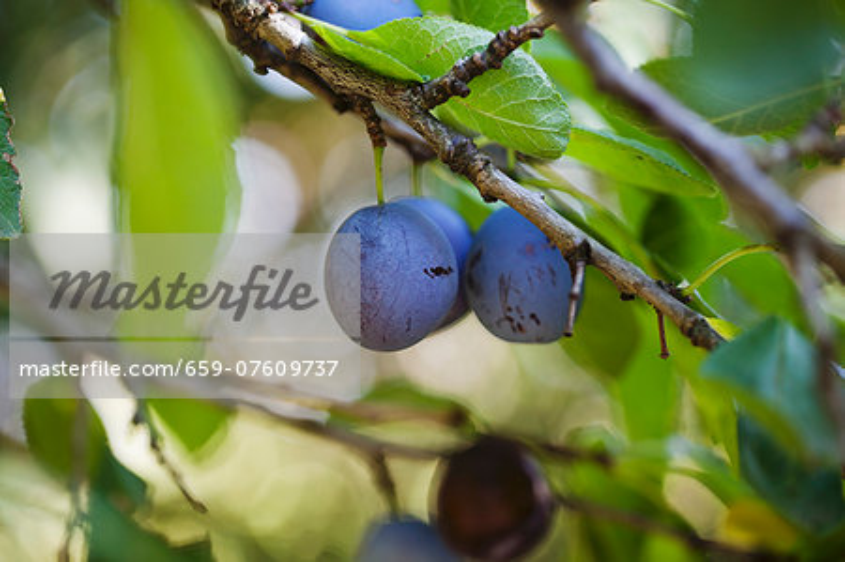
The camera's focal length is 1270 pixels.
Question: How much jaw opening does the blue plum located at <391, 277> require?
Answer: About 3.3 centimeters across.

Question: Check the length of the glossy leaf located at <491, 96>.
Answer: It's 6.2 centimeters long.

Question: Longest visible extent of the thin twig located at <577, 286>?
Answer: Around 2.1 centimeters, longest side.

Question: How far off is the glossy leaf located at <491, 96> from whoever took this picture?
Answer: I'd say 29.2 centimeters.

